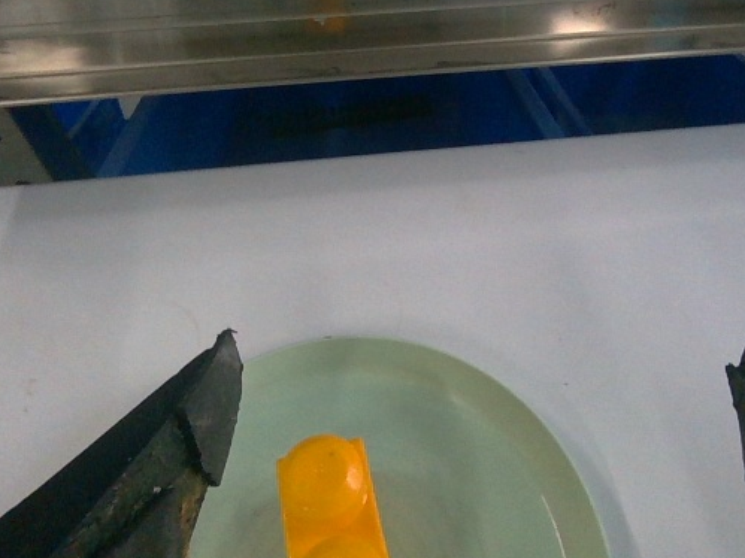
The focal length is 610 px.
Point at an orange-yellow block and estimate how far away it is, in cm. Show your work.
Position in the image: (330, 511)
Opposite edges: (283, 517), (376, 504)
Size in pixels = sqrt((376 - 283)**2 + (517 - 504)**2) = 94 px
Actual size ~ 2.9 cm
Depth = focal length * actual size / size in pixels = 610 * 2.9 / 94 = 18.8 cm
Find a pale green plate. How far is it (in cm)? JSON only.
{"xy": [506, 448], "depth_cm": 24.0}
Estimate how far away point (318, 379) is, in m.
0.26
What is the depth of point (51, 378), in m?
0.27
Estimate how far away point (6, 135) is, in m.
0.37
